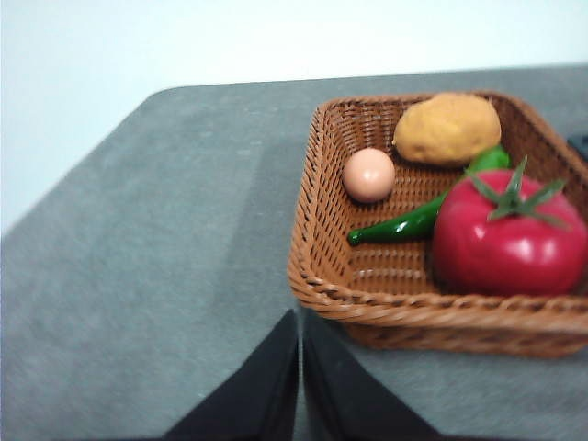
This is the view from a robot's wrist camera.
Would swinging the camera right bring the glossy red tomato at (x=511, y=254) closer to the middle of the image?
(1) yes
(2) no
(1)
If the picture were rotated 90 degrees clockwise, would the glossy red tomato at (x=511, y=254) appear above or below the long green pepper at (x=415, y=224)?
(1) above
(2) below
(2)
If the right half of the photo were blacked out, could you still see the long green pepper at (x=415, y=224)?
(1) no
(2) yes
(1)
